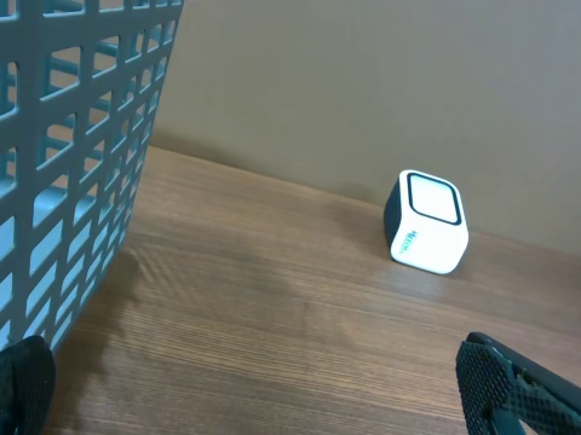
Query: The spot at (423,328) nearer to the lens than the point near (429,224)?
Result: Yes.
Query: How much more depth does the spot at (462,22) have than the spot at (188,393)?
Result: 26.7 cm.
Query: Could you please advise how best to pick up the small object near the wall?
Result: Grip it gently by its opposite sides.
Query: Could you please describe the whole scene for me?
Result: A brown wood-grain surface runs back to a plain beige wall, with a small white and black block-shaped object resting near the wall on the right. On the left, part of a blue-grey lattice-sided basket is in view. Dark, textured gripper fingers show at the lower corners.
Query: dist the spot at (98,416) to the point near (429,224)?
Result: 40.8 cm.
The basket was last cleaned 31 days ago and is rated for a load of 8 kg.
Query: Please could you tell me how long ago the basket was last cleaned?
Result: 31 days ago.
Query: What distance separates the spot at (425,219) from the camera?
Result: 50.0 cm.
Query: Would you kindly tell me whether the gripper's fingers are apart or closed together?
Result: The gripper's fingers are wide apart.
